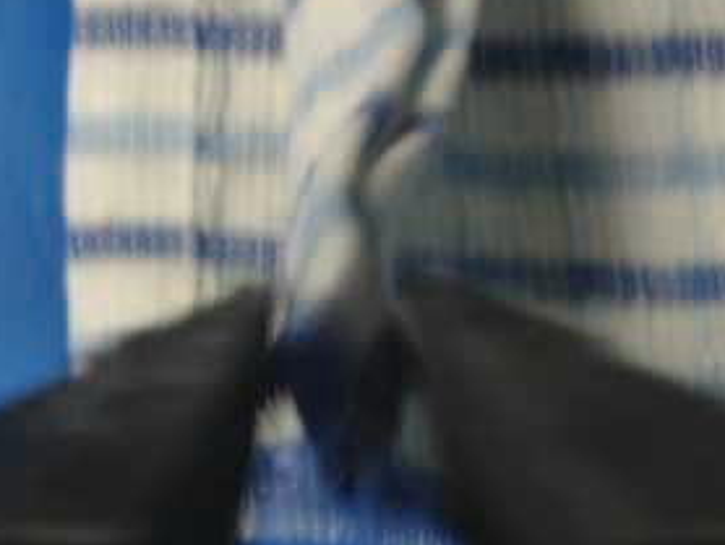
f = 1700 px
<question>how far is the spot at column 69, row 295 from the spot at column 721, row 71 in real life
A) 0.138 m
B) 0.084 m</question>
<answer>B</answer>
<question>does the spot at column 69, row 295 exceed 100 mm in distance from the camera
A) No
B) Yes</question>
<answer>B</answer>
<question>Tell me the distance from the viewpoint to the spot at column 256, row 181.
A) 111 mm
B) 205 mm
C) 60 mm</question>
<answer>B</answer>
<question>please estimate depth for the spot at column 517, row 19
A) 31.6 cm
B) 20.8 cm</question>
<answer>B</answer>
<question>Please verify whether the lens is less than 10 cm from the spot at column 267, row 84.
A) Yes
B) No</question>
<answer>B</answer>
